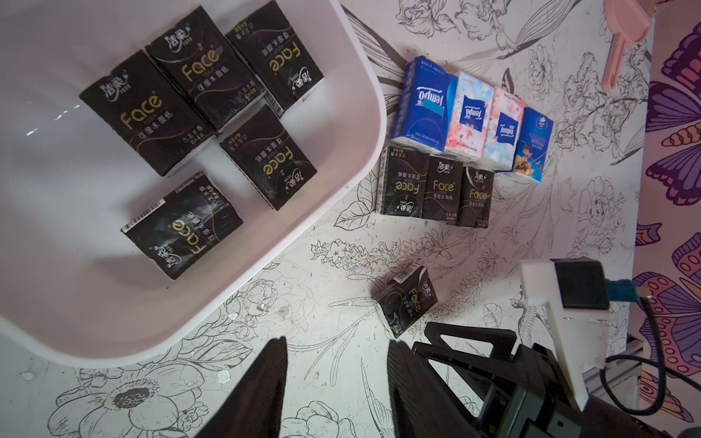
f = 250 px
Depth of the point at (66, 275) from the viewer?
16.3cm.
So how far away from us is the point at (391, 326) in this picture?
25.3cm.
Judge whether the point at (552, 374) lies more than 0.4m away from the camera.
Nope.
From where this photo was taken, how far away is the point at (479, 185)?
27.3cm.
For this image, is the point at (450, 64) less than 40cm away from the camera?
Yep.
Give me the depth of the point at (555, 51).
32.9cm.
